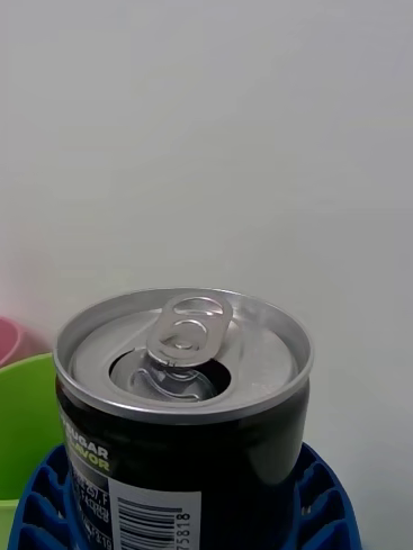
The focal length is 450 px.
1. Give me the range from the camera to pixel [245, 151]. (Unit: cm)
24.5cm.
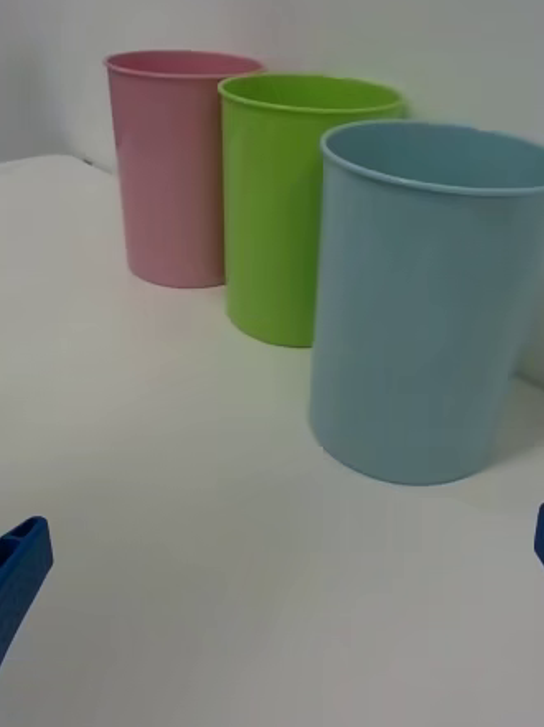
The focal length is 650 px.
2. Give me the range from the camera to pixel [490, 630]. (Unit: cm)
37.3cm.
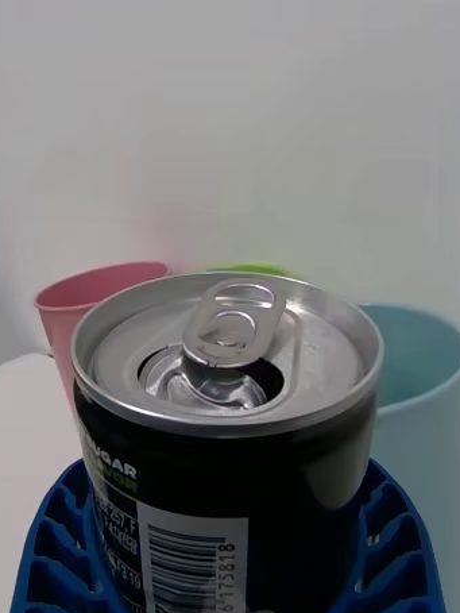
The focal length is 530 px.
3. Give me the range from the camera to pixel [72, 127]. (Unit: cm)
72.0cm.
